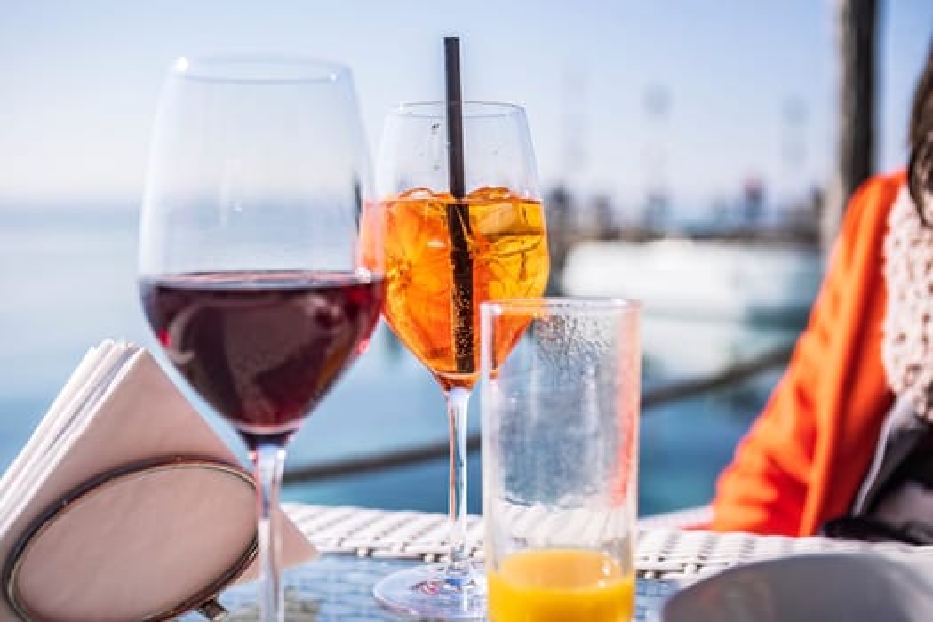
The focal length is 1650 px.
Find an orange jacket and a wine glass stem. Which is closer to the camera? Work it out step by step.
Orange jacket: at (821, 393), depth: about 143.1 cm
Wine glass stem: at (457, 477), depth: about 75.3 cm
Comparison: 75.3 < 143.1
Closer to the camera: wine glass stem
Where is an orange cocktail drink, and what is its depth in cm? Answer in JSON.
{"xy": [434, 274], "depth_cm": 75.4}
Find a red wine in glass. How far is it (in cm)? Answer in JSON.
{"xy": [263, 338], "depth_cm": 61.7}
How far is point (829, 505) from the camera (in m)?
1.395
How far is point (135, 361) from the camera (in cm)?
71.7
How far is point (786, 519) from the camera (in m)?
1.426
